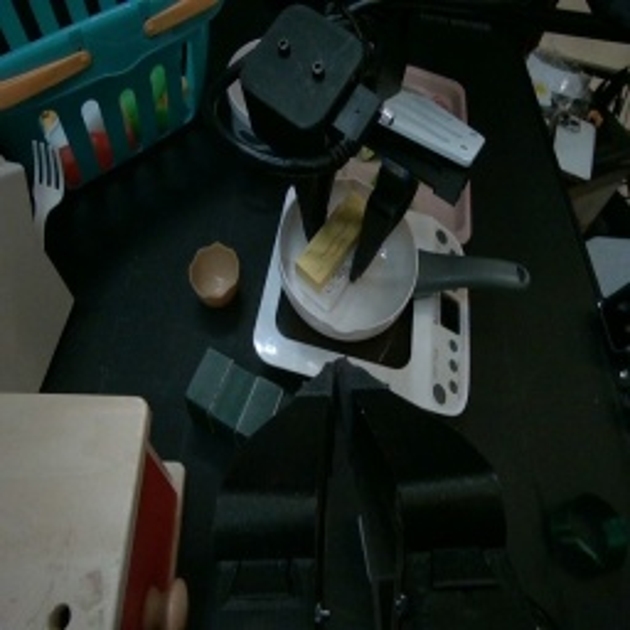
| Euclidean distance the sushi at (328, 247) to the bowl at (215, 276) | 11.4 centimetres |
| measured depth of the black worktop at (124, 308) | 35.4 centimetres |
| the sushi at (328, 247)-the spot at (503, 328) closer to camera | The sushi at (328, 247) |
